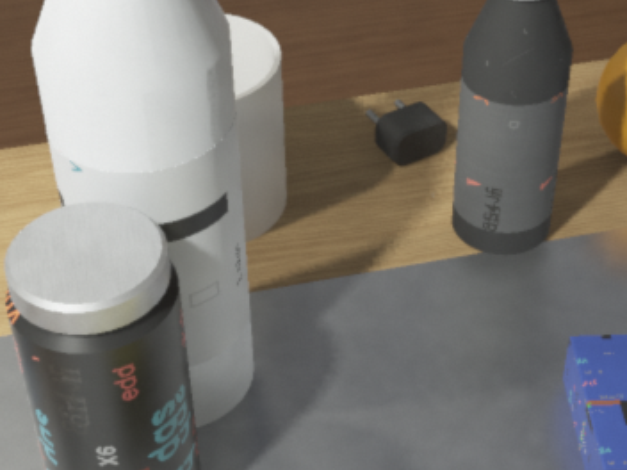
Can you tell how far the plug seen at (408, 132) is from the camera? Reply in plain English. From the viewpoint of this photo, the plug seen at (408, 132) is 734 mm away.
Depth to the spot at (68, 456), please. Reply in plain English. In this image, the depth of the spot at (68, 456) is roughly 514 mm.
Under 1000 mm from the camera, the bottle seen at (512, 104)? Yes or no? Yes
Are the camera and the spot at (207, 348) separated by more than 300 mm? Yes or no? Yes
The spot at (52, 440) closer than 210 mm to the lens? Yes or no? No
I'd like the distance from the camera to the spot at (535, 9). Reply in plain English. The depth of the spot at (535, 9) is 608 mm.
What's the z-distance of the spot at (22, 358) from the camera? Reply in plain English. The spot at (22, 358) lies at roughly 493 mm from the camera.
